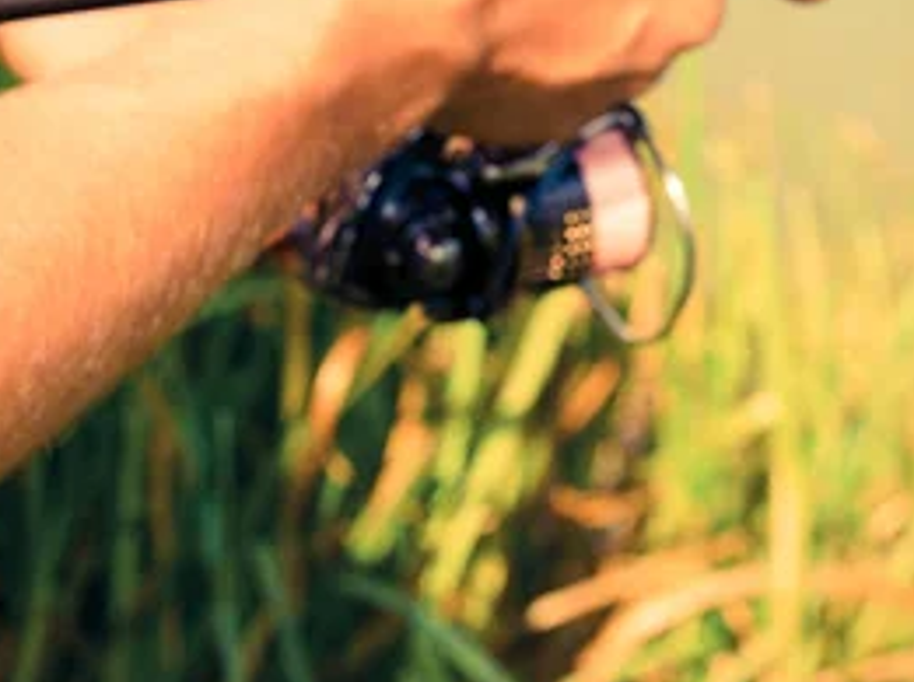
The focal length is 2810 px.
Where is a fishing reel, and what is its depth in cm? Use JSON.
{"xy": [499, 225], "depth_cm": 86.6}
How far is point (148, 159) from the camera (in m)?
0.659
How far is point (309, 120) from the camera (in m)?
0.697
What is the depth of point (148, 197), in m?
0.657
